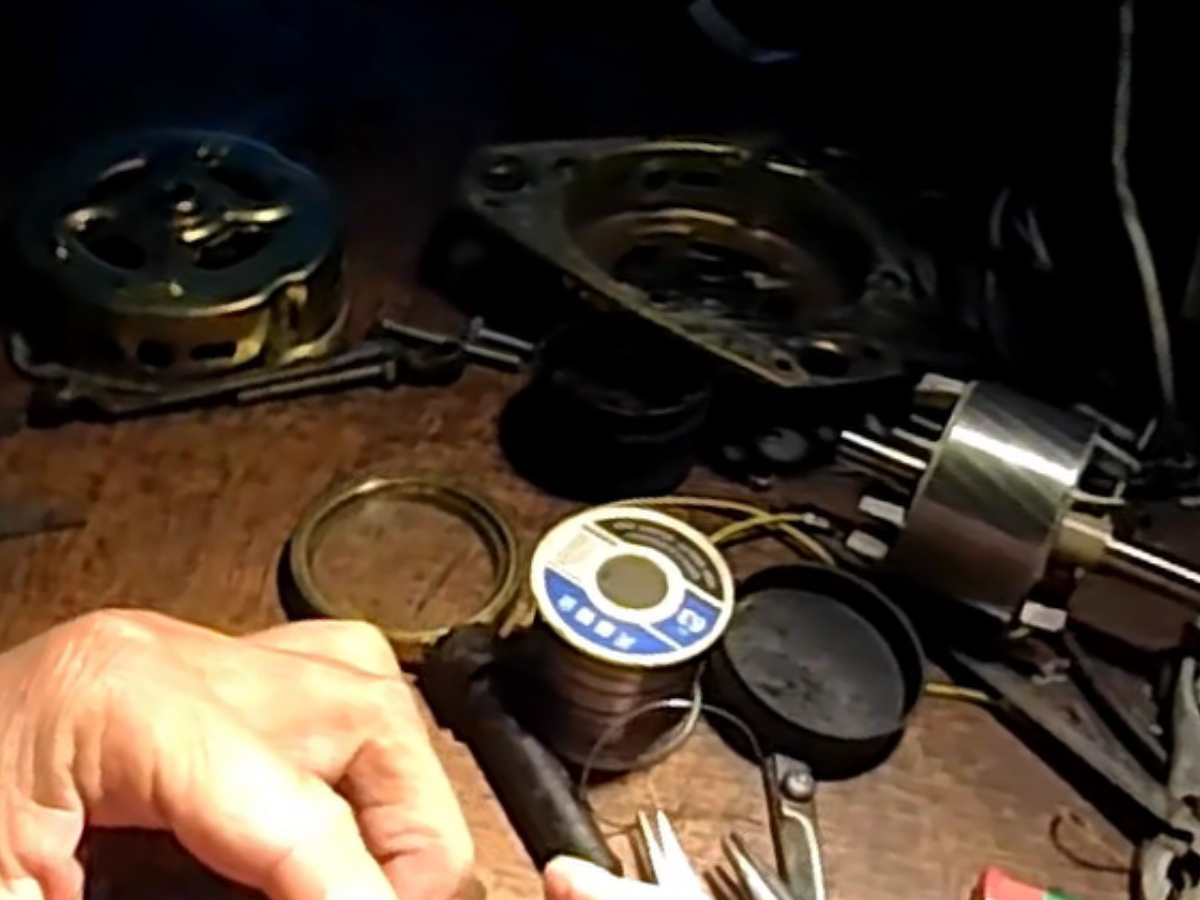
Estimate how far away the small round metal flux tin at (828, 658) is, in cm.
39.4
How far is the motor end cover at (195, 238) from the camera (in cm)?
48.8
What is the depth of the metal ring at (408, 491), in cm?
41.0
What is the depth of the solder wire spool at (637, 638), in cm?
37.4
